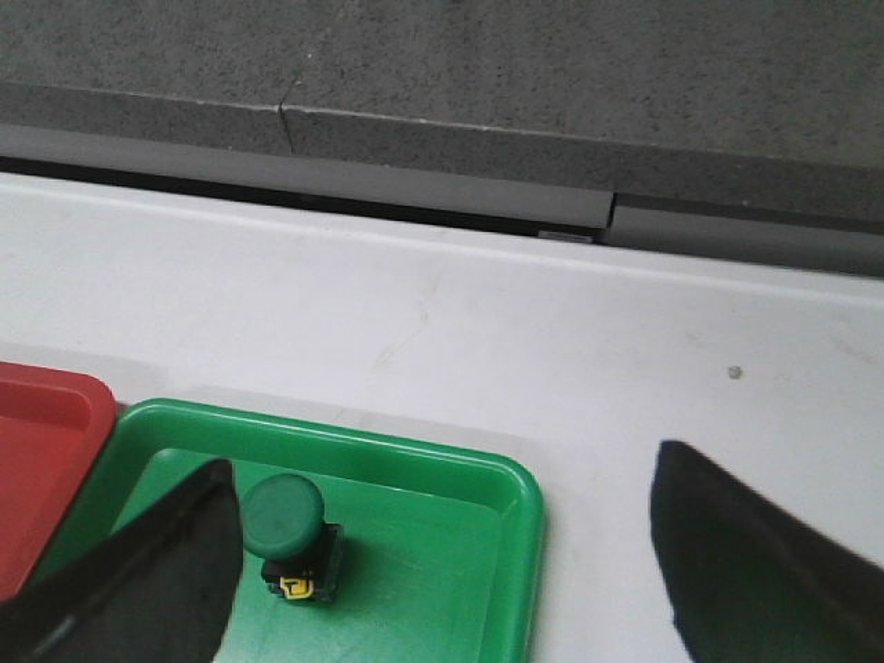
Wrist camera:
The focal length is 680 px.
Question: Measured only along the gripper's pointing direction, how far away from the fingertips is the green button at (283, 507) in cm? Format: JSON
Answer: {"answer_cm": 15.2}

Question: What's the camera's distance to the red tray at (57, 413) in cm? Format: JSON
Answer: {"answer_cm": 41.4}

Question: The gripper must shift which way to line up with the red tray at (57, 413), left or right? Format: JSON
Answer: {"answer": "left"}

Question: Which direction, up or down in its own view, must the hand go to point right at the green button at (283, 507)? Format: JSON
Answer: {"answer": "down"}

